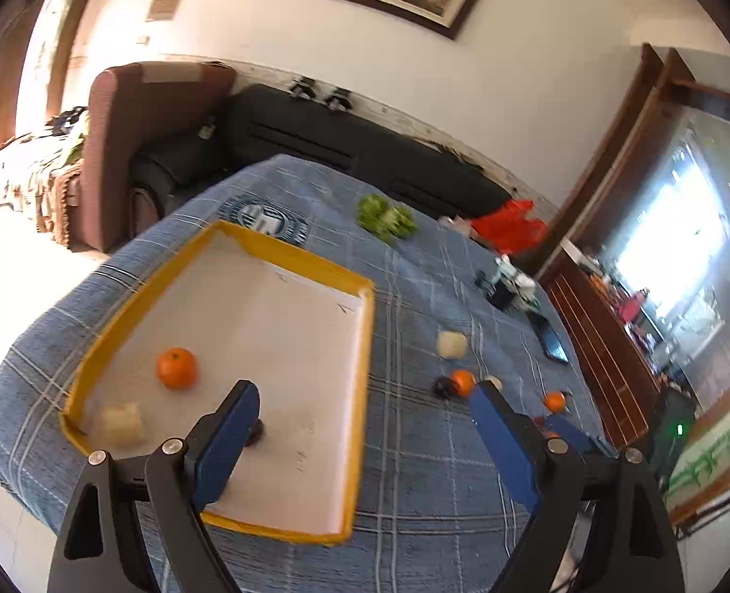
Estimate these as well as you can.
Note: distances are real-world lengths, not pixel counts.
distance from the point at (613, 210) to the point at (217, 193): 1822 mm
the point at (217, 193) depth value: 456 mm
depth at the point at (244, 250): 372 mm
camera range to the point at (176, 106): 995 mm
